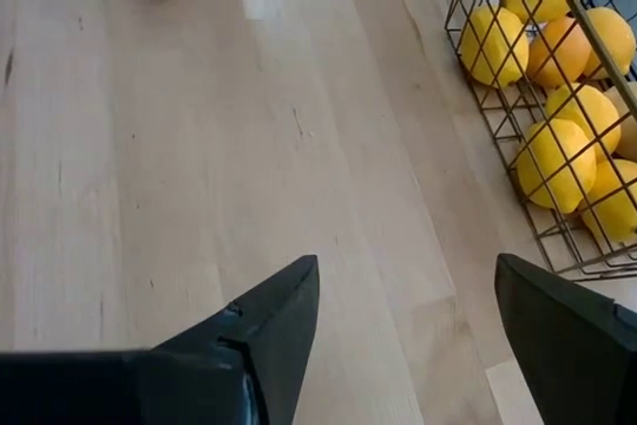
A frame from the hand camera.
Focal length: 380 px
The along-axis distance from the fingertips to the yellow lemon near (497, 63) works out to 8.8 in.
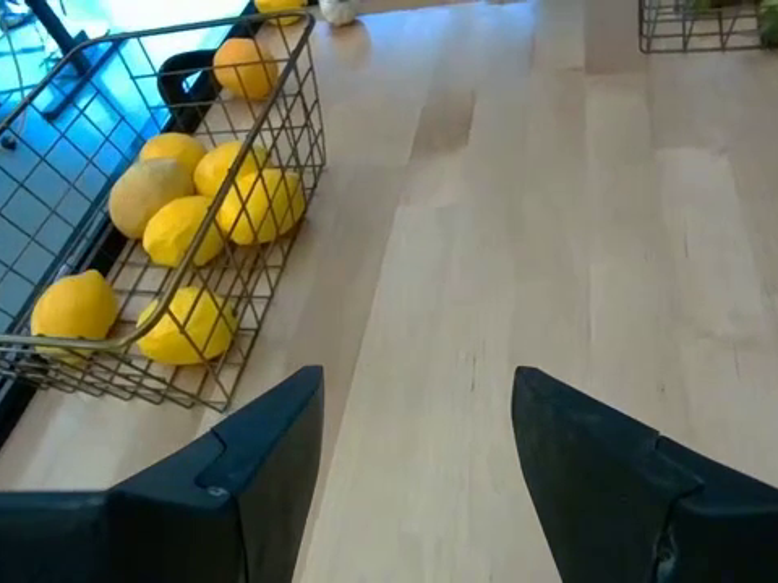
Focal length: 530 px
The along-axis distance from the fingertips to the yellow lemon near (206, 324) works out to 8.5 in.
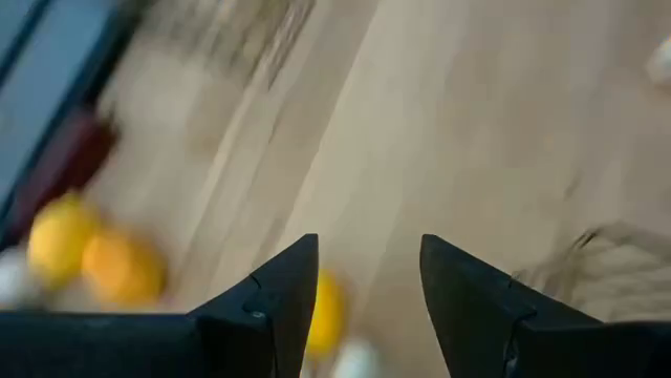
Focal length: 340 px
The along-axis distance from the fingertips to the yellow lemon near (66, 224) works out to 6.3 in.
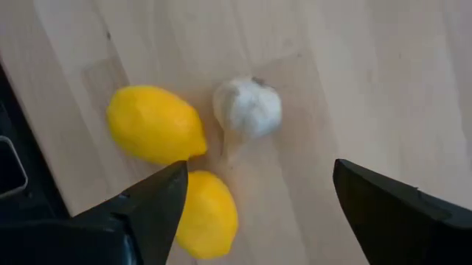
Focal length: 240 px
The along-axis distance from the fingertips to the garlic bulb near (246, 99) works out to 2.0 in.
